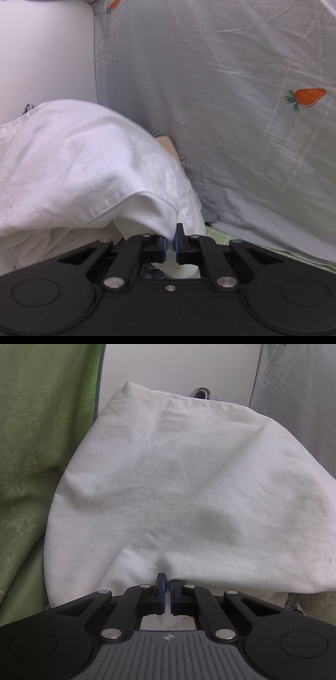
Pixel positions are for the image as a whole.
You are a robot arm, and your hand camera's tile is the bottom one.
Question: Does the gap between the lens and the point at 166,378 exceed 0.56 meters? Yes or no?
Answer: no

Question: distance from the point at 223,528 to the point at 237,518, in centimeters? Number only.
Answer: 1.3

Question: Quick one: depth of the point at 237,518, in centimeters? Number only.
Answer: 13.5

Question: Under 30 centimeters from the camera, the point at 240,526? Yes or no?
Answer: yes

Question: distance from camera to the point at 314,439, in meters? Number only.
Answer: 0.330

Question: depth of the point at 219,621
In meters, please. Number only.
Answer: 0.061

